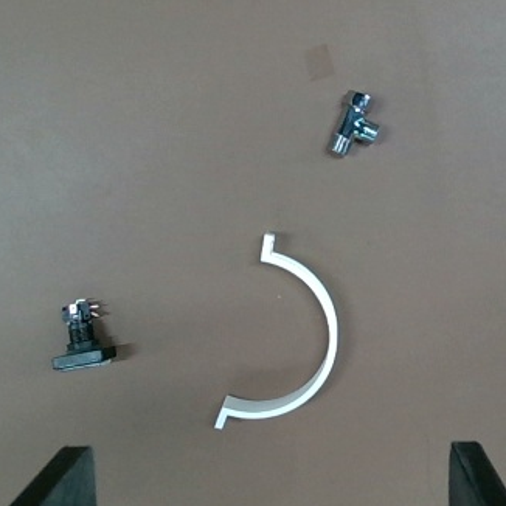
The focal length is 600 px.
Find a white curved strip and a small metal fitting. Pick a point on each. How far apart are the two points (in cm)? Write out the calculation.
White curved strip: at (332, 329), depth ≈ 56.0 cm
Small metal fitting: at (354, 126), depth ≈ 53.9 cm
Gap in the image plane ≈ 18.6 cm
Depth gap = 56.0 - 53.9 = 2.1 cm
Straight-line distance = √(gap in the image plane² + depth gap²) = √(18.6² + 2.1²) = 18.7 cm
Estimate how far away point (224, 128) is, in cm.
55.9
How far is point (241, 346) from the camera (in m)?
0.58
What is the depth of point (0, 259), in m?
0.58
